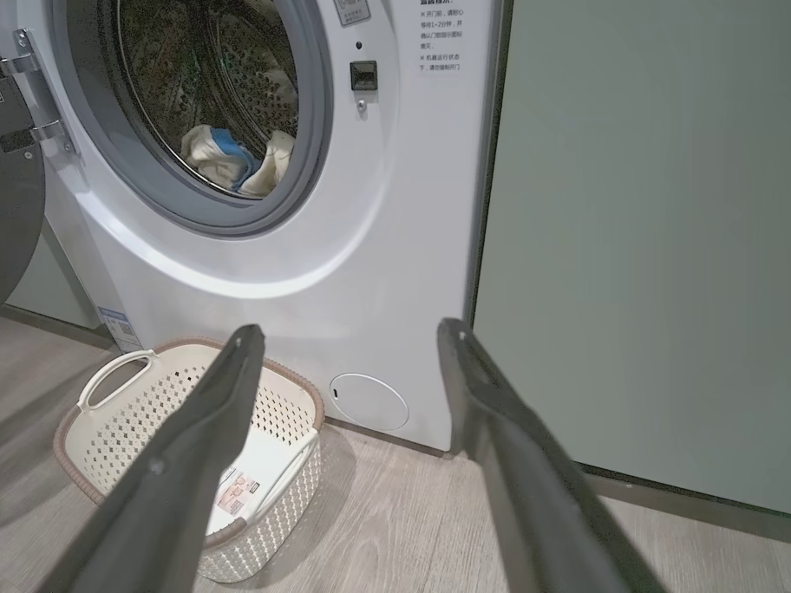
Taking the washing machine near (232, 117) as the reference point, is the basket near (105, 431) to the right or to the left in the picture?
left

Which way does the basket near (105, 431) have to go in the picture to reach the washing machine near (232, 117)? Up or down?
up

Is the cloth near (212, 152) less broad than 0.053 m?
no

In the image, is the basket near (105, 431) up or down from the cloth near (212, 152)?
down

